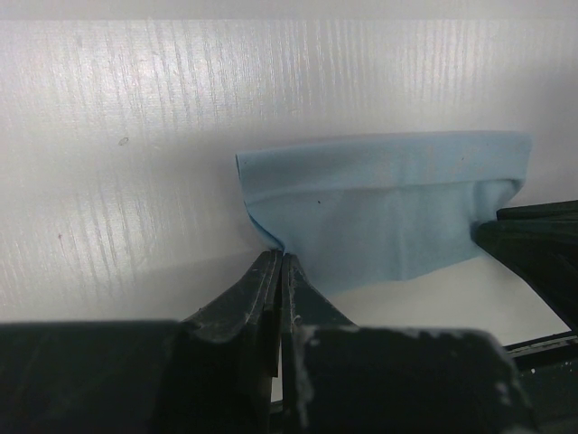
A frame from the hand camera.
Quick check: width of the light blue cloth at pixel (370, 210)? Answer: 7.0 cm
